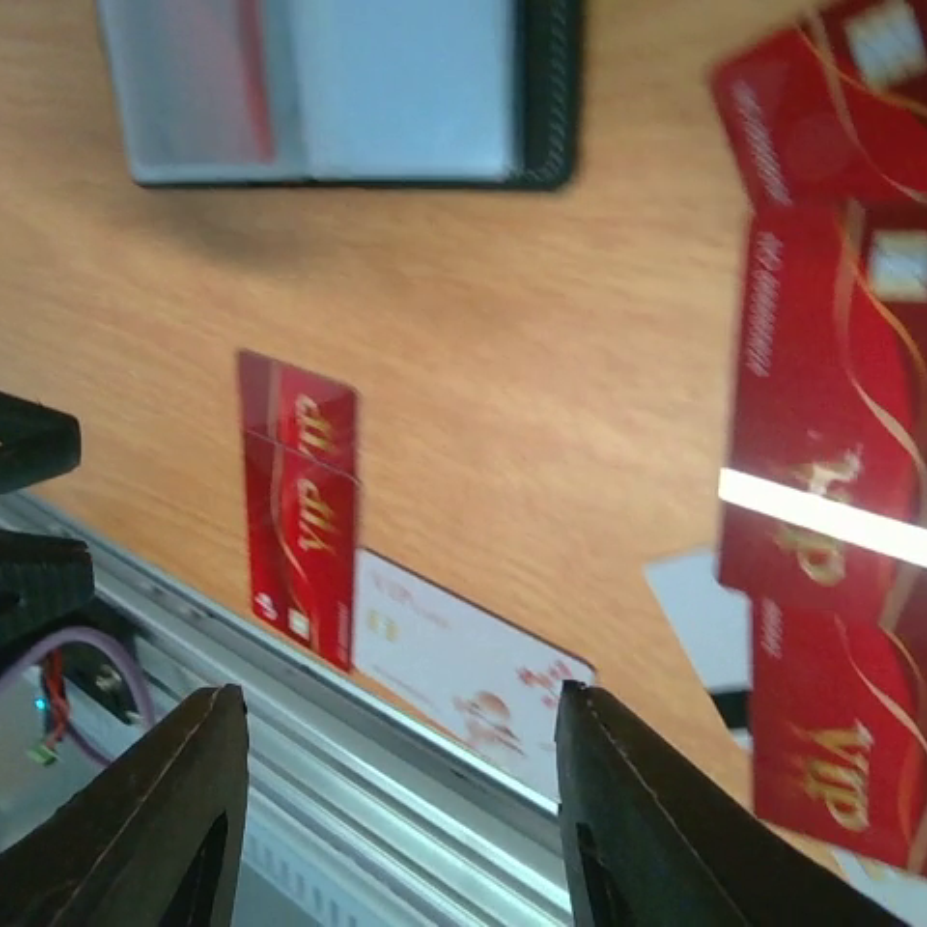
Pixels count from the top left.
From the white credit card at (472, 671), the jaws are off to the left as seen in the photo.
The correct sideways move for the gripper to avoid the red card at (879, 97) is to the left.
Toward the red card at (879, 97), the white credit card at (472, 671) must move in the image in this vertical direction: up.
the white credit card at (472, 671) is the destination; in depth from the camera, the red card at (879, 97) goes farther
